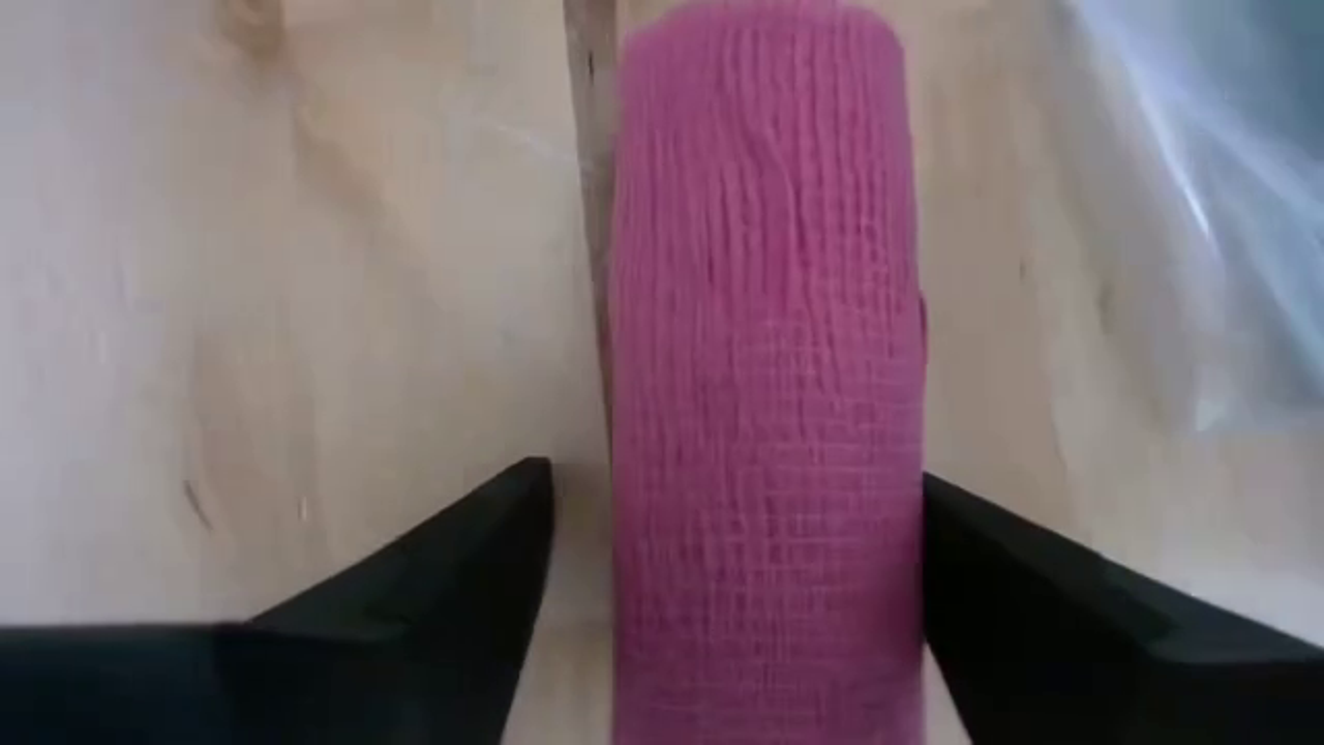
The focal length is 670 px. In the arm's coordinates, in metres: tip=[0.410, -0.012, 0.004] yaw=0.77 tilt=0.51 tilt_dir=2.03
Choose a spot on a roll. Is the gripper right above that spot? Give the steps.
Roll: pixel (764, 354)
Spot straight below the gripper: (730, 488)
Gap right in the image ≈ -0.005 m (measured parallel to the ground, though from here the point appears right of the landing spot)
Gap up in the image ≈ 0.016 m
Image right, in the arm's axes = (cos(yaw), sin(yaw)) = (cos(0.77), sin(0.77)) = (0.718, 0.696)
Image up, in the arm's axes = (-sin(yaw), cos(yaw)) = (-0.696, 0.718)
Move = gap right * image right + gap up * image up = -0.005 * (0.718, 0.696) + 0.016 * (-0.696, 0.718) = (-0.015, 0.008) m
Target = tip + move = (0.410, -0.012) + (-0.015, 0.008) = (0.395, -0.004) m
Distance to move = sqrt((-0.015)^2 + 0.008^2) = 0.017 m
Lined up (within 0.02 m)? 0.017 < 0.02, so yes
